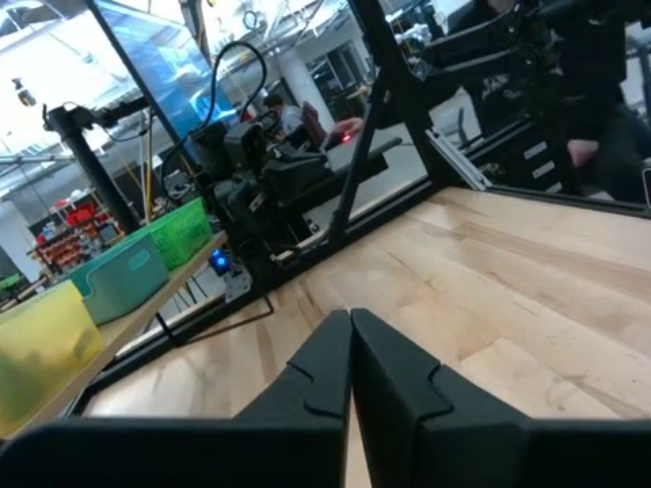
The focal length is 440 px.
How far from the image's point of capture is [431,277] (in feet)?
1.72

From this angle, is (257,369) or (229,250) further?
(229,250)

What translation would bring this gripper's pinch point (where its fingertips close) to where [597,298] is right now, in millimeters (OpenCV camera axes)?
(211, 24, 247)

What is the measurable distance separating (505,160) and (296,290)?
44.2 cm

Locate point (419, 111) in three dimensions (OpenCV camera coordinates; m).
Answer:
(0.160, -0.225, 0.756)

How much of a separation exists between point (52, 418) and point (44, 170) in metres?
4.85

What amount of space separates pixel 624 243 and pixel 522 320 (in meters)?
0.13

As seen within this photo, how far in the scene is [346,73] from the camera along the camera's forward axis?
4707 millimetres

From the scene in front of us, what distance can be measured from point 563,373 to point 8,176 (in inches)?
201.79

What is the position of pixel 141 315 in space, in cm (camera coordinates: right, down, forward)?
(-18.8, 7.3, 44.0)

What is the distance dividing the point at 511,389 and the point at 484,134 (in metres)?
0.68

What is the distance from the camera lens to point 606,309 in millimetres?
341

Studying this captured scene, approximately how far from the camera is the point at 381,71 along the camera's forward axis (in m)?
0.73

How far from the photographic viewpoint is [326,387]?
0.07m

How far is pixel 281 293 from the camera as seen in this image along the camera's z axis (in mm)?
727

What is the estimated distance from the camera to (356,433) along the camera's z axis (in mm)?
350

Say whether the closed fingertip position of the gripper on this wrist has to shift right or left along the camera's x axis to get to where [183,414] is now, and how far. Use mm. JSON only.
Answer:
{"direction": "left", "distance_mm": 177}

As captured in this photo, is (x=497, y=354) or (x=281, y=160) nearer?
(x=497, y=354)

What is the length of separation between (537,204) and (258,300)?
0.45 m

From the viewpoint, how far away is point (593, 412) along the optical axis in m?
0.27

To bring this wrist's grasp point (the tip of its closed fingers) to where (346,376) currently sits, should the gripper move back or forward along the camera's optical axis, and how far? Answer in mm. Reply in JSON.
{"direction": "back", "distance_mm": 40}

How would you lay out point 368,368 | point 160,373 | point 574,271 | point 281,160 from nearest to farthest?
point 368,368, point 574,271, point 281,160, point 160,373

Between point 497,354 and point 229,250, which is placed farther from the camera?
point 229,250

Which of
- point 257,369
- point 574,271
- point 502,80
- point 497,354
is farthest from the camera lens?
point 502,80

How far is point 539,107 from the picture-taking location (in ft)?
2.66

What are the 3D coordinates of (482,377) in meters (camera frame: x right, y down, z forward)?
(0.120, 0.103, 0.340)

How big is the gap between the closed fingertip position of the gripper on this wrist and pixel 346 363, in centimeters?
3.5
